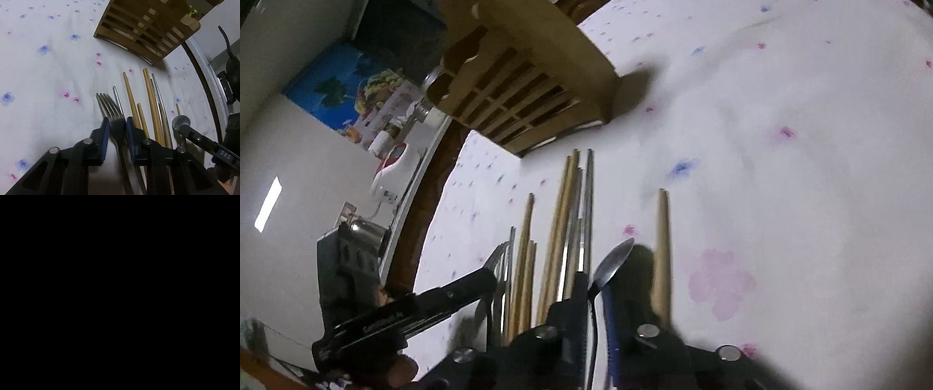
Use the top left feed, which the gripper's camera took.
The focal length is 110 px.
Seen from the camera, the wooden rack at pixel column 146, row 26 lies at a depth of 15.0 centimeters.
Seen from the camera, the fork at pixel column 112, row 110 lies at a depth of 13.3 centimeters.
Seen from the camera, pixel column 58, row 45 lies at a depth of 13.0 centimeters.
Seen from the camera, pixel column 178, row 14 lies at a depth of 12.2 centimeters.
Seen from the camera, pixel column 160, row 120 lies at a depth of 17.1 centimeters.
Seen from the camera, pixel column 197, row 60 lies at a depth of 41.3 centimeters.
